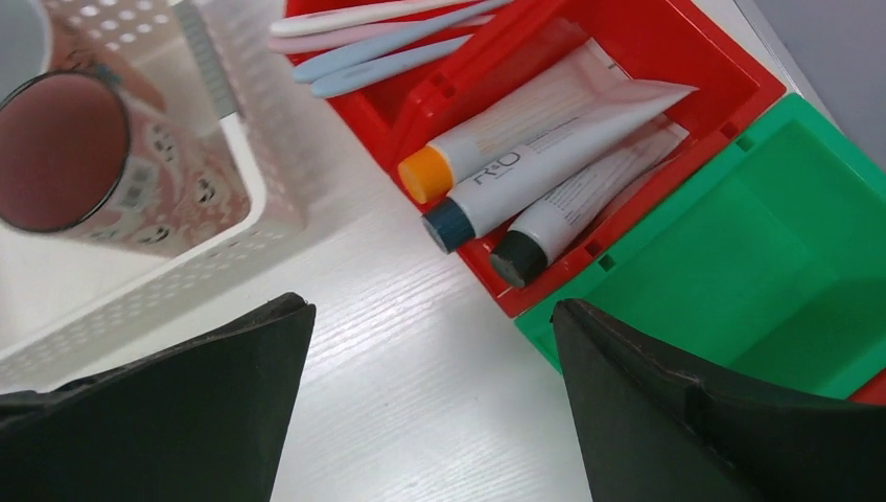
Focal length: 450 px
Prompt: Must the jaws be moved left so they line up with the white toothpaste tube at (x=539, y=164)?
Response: no

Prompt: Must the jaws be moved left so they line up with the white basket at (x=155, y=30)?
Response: yes

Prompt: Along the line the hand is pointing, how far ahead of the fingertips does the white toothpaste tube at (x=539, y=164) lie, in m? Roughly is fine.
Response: 0.11 m

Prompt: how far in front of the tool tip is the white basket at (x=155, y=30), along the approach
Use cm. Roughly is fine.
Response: 26 cm

